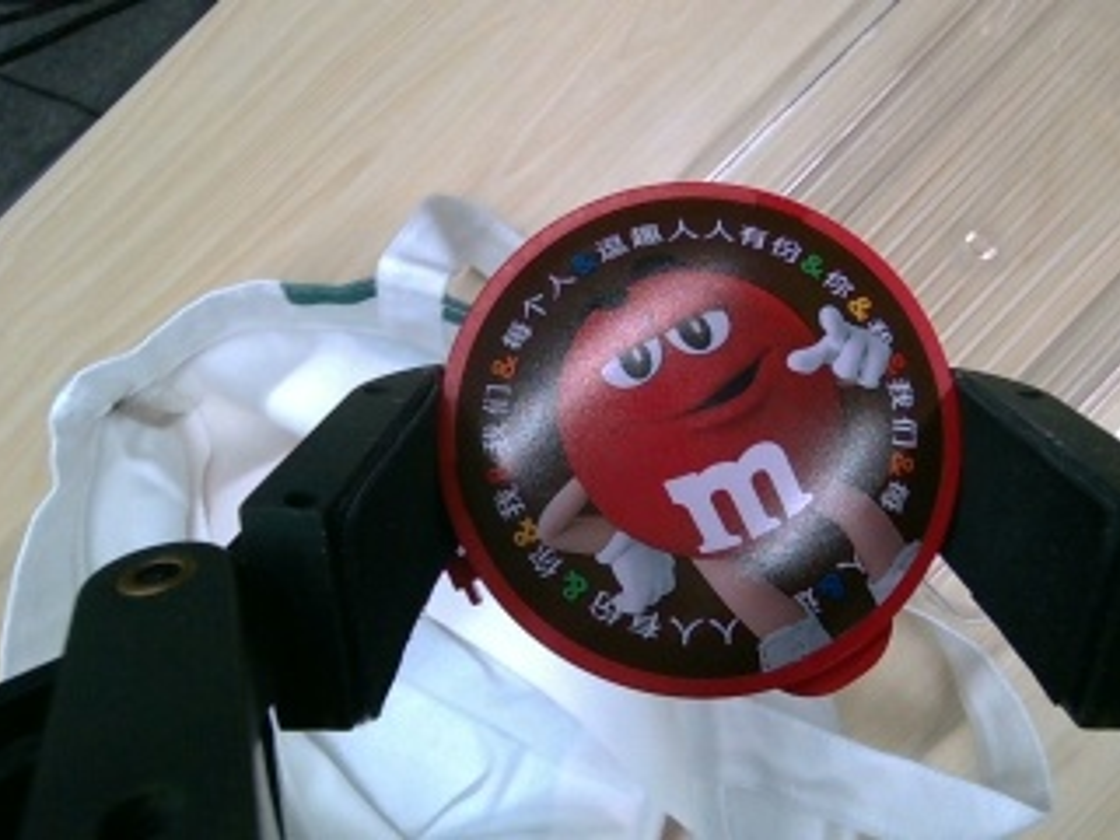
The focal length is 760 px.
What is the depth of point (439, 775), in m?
0.308
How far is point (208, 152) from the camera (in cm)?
35.3
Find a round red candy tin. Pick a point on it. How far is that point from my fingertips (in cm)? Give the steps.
Where the fingertips would meet: at (712, 434), depth ≈ 11.2 cm
Round red candy tin: at (701, 411), depth ≈ 9.2 cm
Ahead = object depth − fingertip depth = 9.2 − 11.2 = -2.0 cm
Right of the fingertips ≈ -0.3 cm
Down from the fingertips ≈ -0.3 cm
Total distance = √(ahead² + right² + down²) = √((-2.0)² + (-0.3)² + (-0.3)²) = 2.0 cm
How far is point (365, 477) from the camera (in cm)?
7.7
